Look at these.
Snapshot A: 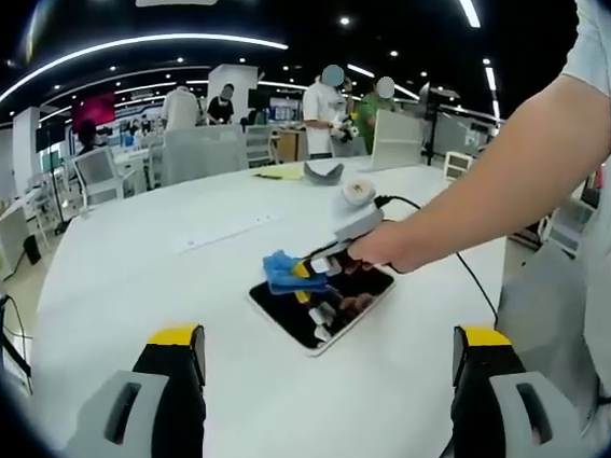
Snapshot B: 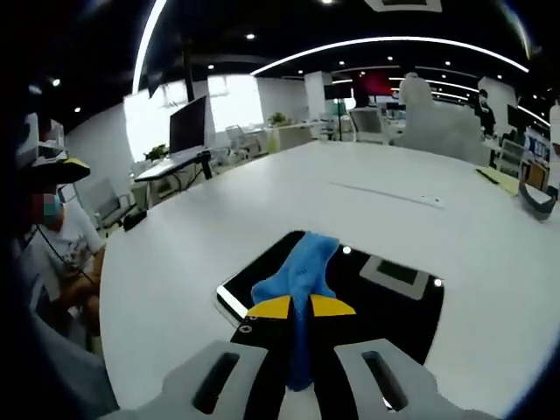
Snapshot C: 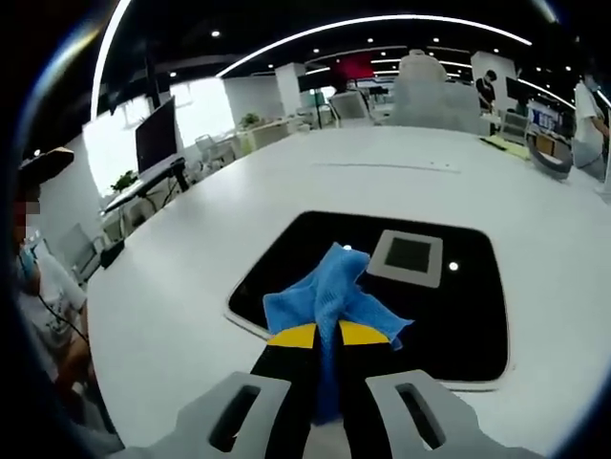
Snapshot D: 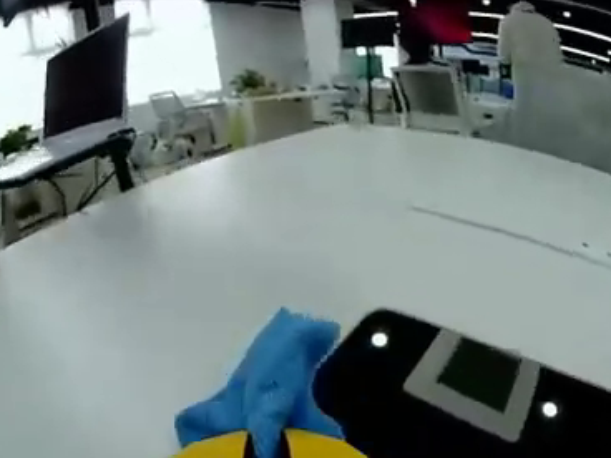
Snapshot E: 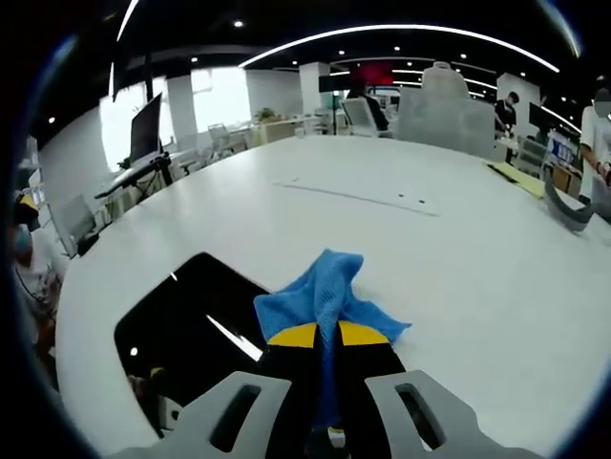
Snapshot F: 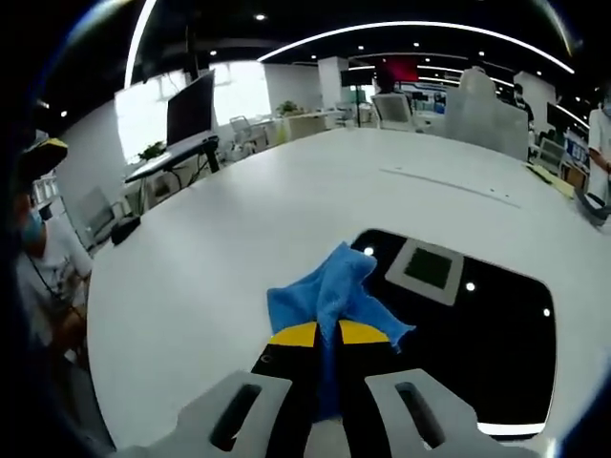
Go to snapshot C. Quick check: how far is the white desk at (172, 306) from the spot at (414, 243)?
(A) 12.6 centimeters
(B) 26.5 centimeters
(B)
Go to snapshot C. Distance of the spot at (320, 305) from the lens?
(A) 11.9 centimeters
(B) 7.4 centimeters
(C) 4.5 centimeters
(A)
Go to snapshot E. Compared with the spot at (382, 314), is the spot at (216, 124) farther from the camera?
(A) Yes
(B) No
(A)
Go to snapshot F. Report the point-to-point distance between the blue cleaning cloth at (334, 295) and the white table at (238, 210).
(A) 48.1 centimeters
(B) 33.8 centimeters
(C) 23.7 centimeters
(C)
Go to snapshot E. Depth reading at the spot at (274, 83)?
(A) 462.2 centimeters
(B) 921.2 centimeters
(A)
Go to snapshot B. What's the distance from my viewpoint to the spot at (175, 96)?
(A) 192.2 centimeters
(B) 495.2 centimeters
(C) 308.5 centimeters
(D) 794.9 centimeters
(C)
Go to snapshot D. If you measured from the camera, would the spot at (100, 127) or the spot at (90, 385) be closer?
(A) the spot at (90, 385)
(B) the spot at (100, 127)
(A)
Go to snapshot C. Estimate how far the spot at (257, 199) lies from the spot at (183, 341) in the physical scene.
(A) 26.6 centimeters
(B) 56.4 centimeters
(A)
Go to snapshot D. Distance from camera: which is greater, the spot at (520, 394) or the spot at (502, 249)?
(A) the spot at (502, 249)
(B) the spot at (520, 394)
(A)
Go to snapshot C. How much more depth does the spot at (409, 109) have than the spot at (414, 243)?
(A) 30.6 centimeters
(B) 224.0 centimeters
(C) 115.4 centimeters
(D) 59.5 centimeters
(D)
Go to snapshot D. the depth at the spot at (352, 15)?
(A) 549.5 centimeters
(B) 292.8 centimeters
(A)
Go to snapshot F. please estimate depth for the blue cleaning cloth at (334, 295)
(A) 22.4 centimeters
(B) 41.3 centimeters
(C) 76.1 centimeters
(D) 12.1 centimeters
(D)
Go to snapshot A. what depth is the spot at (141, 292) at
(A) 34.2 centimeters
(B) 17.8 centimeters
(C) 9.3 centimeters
(A)
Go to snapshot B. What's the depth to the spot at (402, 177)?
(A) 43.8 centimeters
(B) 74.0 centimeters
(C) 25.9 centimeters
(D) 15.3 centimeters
(A)
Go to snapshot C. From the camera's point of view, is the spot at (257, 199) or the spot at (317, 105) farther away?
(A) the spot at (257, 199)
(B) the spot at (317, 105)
(B)
